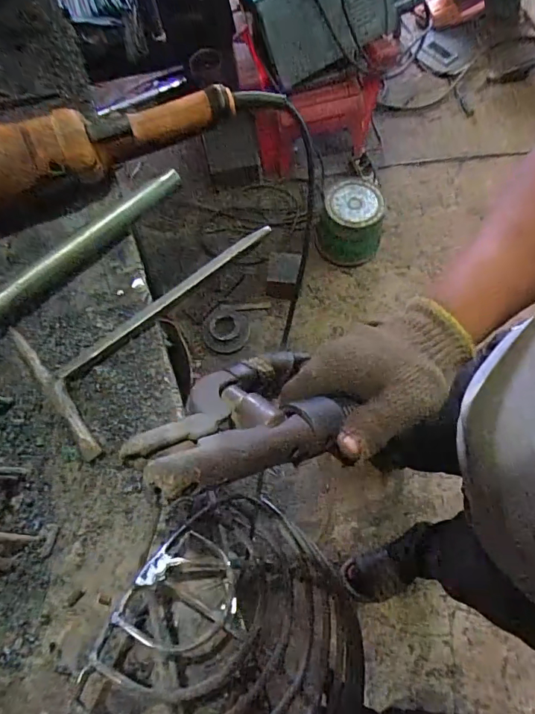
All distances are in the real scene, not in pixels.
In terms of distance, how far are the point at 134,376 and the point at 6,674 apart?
20.5 cm

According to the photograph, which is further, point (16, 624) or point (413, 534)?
point (413, 534)

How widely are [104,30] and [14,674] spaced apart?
1375 millimetres

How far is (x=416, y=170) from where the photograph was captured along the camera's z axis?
154.9 centimetres

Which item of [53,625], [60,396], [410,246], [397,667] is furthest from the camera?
[410,246]

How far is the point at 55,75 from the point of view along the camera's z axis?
18.01 inches

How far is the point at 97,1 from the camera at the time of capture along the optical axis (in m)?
1.153

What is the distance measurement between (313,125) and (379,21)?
0.348 metres

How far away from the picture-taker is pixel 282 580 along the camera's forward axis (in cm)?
28.8

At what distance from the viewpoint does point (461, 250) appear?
4.679 ft

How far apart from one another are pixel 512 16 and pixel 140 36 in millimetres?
1524

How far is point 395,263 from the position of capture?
4.623 feet

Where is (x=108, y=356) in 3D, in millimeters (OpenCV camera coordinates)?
(-126, 0, 358)

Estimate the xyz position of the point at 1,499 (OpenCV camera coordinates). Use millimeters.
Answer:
(-189, 101, 321)

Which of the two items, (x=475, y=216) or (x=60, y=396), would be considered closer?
(x=60, y=396)

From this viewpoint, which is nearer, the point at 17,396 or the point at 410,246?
the point at 17,396

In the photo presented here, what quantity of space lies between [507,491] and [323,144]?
1.401 m

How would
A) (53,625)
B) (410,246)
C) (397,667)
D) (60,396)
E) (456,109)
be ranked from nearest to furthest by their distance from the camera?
1. (53,625)
2. (60,396)
3. (397,667)
4. (410,246)
5. (456,109)

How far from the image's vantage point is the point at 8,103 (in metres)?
0.472

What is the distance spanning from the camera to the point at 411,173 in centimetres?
154.5

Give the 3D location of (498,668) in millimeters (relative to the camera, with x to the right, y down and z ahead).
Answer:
(530, 716, 1042)

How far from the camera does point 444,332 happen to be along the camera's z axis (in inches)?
12.32

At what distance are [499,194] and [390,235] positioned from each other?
1.338ft
